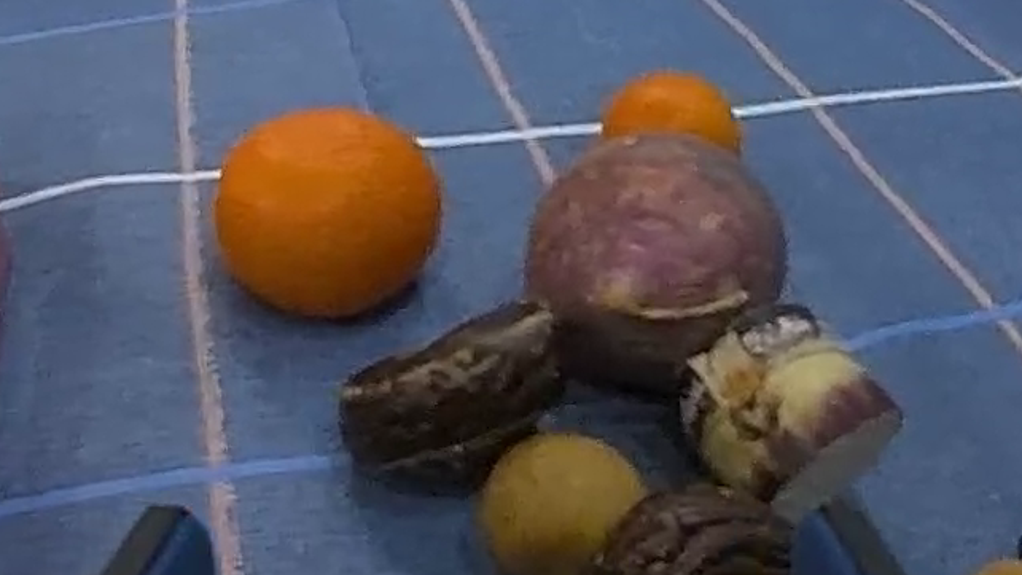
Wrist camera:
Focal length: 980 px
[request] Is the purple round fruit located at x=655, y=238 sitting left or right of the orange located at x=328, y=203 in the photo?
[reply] right
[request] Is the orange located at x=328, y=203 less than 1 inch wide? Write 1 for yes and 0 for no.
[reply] 0
